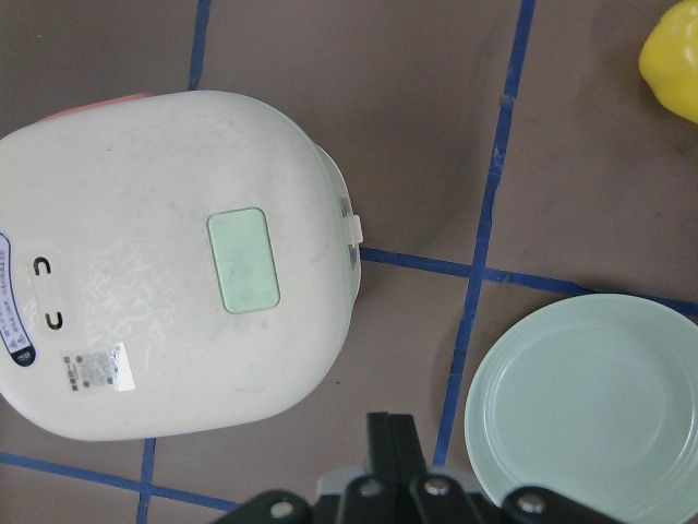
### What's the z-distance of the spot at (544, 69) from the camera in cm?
37.9

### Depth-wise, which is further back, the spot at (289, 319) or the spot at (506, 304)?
spot at (506, 304)

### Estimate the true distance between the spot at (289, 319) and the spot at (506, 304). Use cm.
23.1

